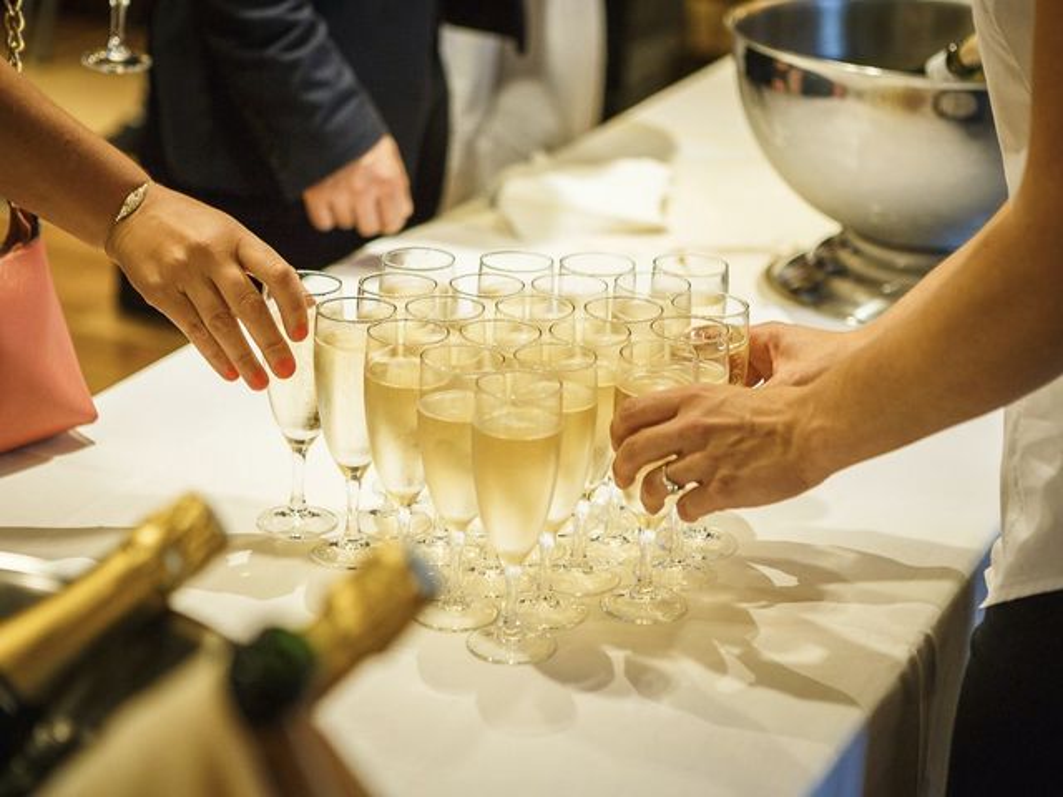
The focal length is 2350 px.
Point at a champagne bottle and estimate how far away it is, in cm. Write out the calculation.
Pixel: (329, 636)
Edges: (238, 706), (426, 565)
Apparent span = √((426 − 238)² + (706 − 565)²) = 235 px
Actual span ≈ 11.4 cm
Depth = focal length × actual span ÷ apparent span = 2350 × 11.4 ÷ 235 = 114.0 cm
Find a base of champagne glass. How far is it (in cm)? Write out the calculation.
Pixel: (510, 646)
Edges: (465, 643), (557, 648)
Apparent span = √((557 − 465)² + (648 − 643)²) = 92 px
Actual span ≈ 6.3 cm
Depth = focal length × actual span ÷ apparent span = 2350 × 6.3 ÷ 92 = 160.9 cm
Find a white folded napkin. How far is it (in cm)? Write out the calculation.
Pixel: (585, 198)
Edges: (495, 203), (666, 193)
Apparent span = √((666 − 495)² + (203 − 193)²) = 171 px
Actual span ≈ 19.0 cm
Depth = focal length × actual span ÷ apparent span = 2350 × 19.0 ÷ 171 = 261.1 cm
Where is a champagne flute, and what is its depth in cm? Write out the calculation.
Pixel: (514, 493)
Edges: (510, 663), (517, 371)
Apparent span = √((517 − 510)² + (663 − 371)²) = 292 px
Actual span ≈ 19.6 cm
Depth = focal length × actual span ÷ apparent span = 2350 × 19.6 ÷ 292 = 157.7 cm
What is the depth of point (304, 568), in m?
1.737
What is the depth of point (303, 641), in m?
1.122
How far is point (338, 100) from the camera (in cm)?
266.5
